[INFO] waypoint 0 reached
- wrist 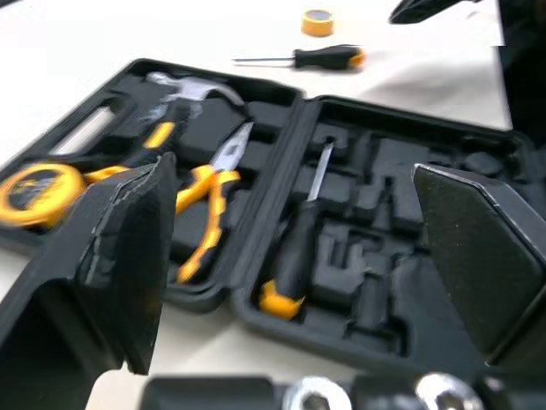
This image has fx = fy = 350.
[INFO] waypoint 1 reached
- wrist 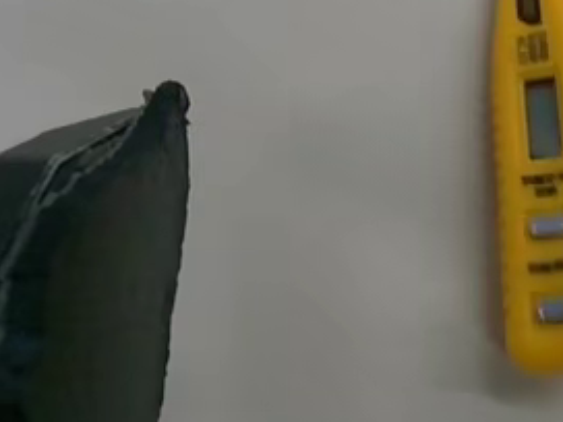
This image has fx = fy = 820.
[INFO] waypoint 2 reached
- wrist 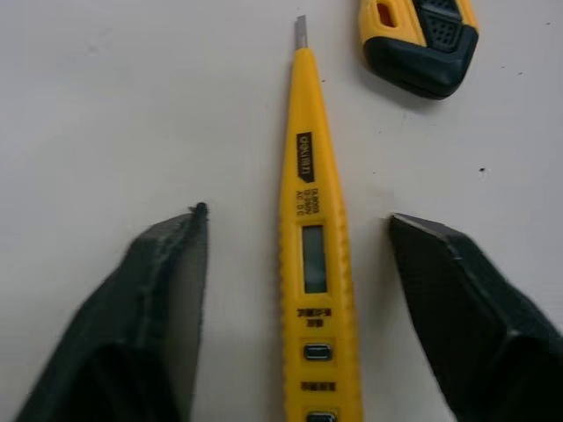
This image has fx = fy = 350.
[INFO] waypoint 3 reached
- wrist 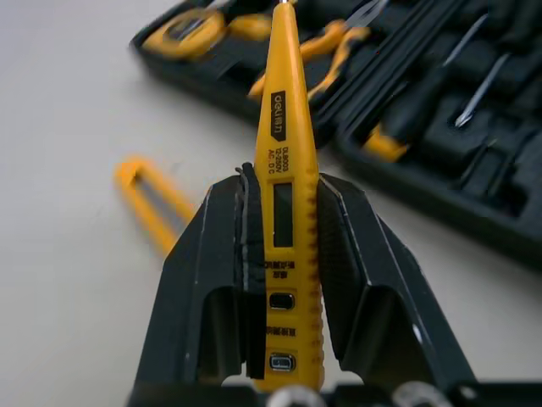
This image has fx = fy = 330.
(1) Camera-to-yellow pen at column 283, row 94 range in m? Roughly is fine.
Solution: 0.10 m
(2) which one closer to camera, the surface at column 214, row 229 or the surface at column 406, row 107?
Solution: The surface at column 214, row 229
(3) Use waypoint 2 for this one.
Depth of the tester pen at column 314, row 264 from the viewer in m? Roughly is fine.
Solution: 0.09 m
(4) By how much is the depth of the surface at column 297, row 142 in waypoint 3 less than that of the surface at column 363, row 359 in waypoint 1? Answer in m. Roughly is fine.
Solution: 0.05 m
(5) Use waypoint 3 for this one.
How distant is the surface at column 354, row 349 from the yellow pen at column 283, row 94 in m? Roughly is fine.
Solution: 0.07 m
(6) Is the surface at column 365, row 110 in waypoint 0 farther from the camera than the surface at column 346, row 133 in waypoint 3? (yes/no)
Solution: Yes
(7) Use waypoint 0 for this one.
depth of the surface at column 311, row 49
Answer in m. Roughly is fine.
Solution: 0.45 m
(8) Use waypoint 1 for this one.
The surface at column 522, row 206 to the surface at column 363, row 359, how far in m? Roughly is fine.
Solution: 0.04 m
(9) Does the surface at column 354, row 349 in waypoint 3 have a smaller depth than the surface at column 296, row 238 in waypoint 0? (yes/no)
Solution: Yes
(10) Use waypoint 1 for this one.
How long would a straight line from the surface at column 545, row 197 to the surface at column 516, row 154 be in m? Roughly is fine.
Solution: 0.01 m
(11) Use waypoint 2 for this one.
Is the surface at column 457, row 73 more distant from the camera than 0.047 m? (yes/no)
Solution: Yes
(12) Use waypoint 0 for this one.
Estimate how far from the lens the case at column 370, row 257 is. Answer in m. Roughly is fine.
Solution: 0.24 m
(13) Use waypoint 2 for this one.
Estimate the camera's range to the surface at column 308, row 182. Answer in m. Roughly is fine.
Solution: 0.10 m
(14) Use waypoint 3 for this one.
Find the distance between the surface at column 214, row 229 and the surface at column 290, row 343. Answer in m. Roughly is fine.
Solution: 0.04 m
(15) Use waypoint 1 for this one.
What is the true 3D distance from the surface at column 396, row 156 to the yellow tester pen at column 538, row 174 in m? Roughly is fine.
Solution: 0.03 m
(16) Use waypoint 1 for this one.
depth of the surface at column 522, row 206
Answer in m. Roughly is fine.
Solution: 0.15 m
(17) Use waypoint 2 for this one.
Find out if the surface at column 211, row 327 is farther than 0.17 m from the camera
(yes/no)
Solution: No
